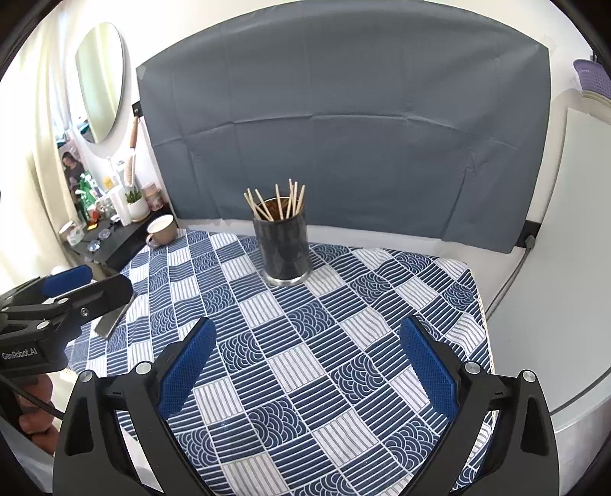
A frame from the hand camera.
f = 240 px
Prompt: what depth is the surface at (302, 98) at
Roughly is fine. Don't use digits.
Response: Forty-four centimetres

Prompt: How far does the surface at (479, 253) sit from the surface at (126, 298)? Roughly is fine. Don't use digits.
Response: Seventy-three centimetres

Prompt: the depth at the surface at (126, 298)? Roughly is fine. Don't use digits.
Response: Eleven centimetres

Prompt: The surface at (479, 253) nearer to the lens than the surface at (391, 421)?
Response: No

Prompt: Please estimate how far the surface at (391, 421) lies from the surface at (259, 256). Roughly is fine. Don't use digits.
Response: Forty-eight centimetres

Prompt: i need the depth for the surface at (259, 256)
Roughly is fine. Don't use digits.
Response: Sixty centimetres

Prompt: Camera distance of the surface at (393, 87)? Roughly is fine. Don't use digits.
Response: Thirty-seven centimetres

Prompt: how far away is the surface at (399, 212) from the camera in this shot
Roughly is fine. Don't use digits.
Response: Fifty-six centimetres

